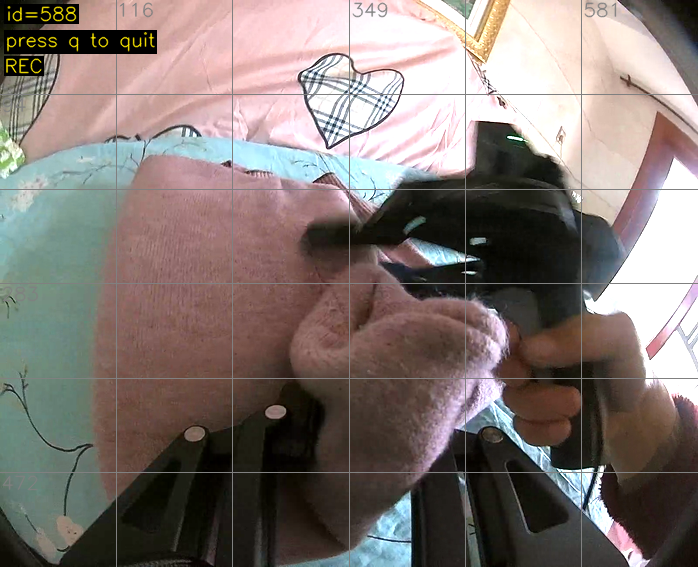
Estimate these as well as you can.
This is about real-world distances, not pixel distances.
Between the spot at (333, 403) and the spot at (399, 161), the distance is 52.3 cm.
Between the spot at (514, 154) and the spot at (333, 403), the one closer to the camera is the spot at (333, 403).
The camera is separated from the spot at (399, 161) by 49.1 cm.
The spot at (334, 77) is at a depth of 32.8 cm.
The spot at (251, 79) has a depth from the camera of 27.5 cm.
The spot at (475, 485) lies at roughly 5.5 cm from the camera.
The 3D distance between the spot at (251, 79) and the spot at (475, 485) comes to 45.2 cm.
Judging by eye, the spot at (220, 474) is 6.2 cm from the camera.
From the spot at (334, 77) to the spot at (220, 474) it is 47.8 cm.
